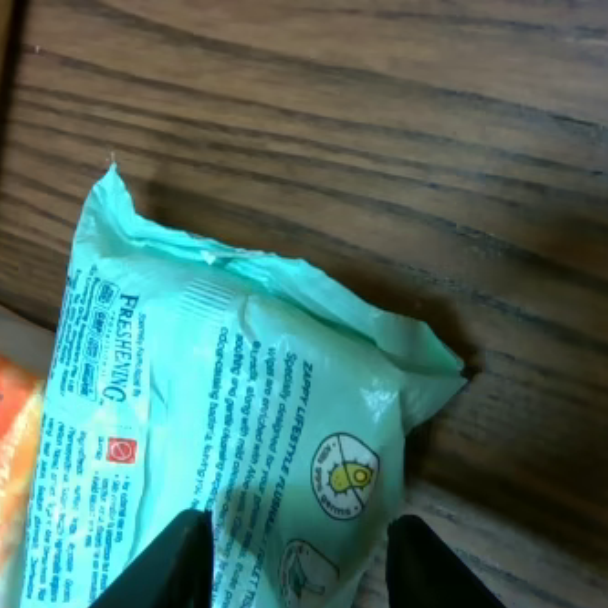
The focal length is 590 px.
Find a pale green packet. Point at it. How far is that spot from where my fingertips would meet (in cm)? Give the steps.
Where the fingertips would meet: pixel (303, 543), depth ≈ 9.5 cm
Pale green packet: pixel (243, 389), depth ≈ 9.1 cm
Forward = object depth - fingertip depth = 9.1 - 9.5 = -0.4 cm
Right of the fingertips ≈ -0.9 cm
Down from the fingertips ≈ -2.5 cm
Straight-line distance = sqrt(forward^2 + right^2 + down^2) = sqrt((-0.4)^2 + (-0.9)^2 + (-2.5)^2) = 2.7 cm
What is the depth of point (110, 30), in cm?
13.0
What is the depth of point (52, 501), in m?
0.113
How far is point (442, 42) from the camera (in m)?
0.102
